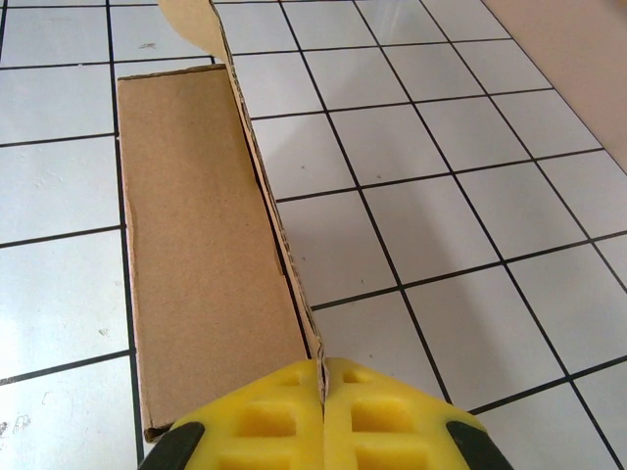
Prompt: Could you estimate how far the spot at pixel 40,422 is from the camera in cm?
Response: approximately 22.9 cm

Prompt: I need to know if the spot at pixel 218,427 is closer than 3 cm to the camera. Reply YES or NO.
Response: NO

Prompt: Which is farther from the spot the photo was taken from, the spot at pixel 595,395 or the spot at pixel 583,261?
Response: the spot at pixel 583,261

